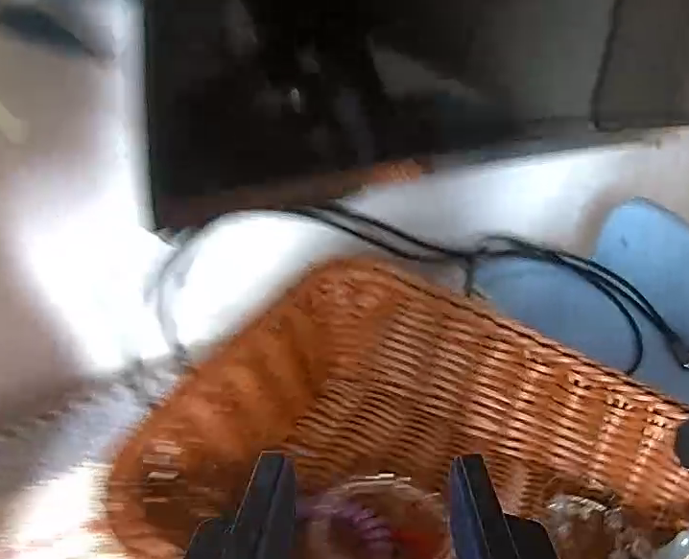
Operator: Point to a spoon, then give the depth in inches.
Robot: I can't spot any spoon.
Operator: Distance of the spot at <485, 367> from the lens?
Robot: Estimated at 11.2 inches.
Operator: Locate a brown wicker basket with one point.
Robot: <486, 369>
